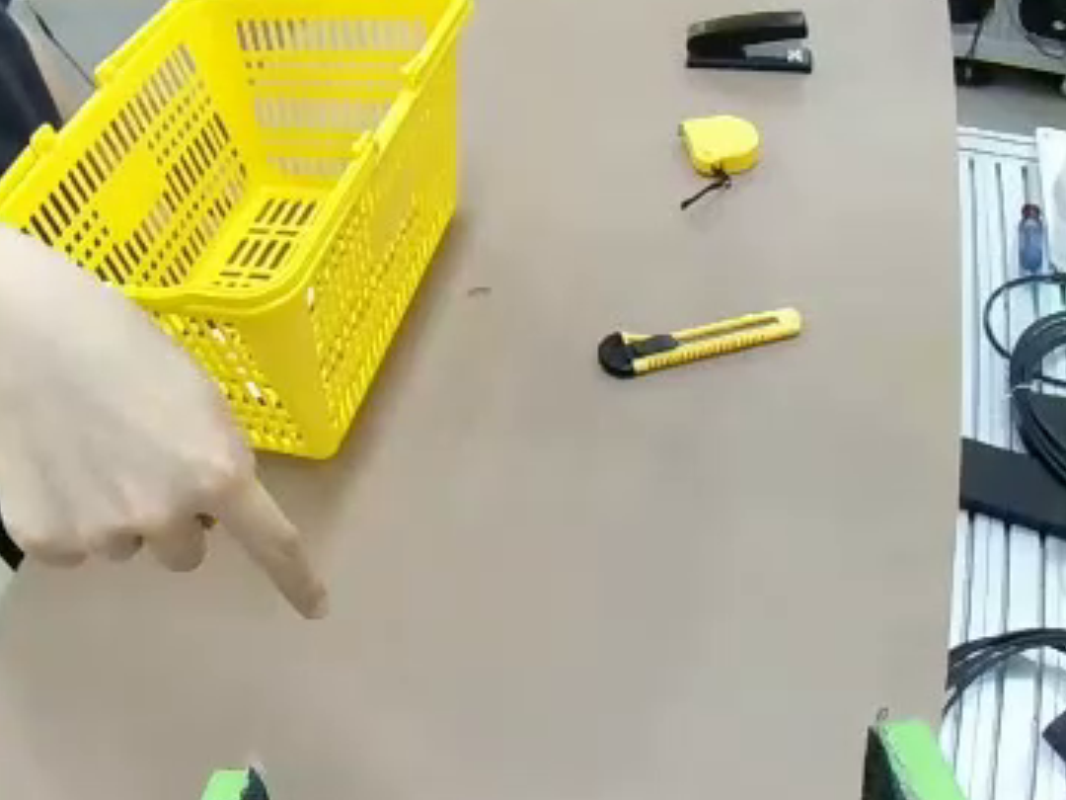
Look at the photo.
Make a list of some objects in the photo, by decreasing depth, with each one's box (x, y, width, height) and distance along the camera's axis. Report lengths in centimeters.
- black stapler: [687, 12, 124, 62], 92.2 cm
- yellow tape measure: [678, 116, 83, 62], 84.6 cm
- yellow utility knife: [598, 308, 204, 71], 73.0 cm

